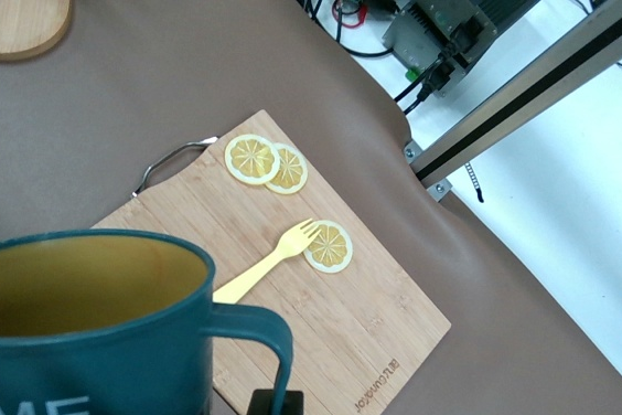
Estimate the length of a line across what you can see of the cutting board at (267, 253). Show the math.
Real span ≈ 32.2 cm
Endpoints: (183, 171), (402, 385)
Span in pixels = √((402 - 183)² + (385 - 171)²) = 306 px
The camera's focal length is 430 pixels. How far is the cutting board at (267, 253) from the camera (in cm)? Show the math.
Distance = focal length · real span / span in pixels = 430 · 32.2 / 306 = 45.2 cm
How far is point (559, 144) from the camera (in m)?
0.670
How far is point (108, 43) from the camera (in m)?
0.458
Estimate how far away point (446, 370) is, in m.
0.500
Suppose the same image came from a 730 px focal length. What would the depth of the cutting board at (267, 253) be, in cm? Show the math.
Distance = focal length · real span / span in pixels = 730 · 32.2 / 306 = 76.8 cm
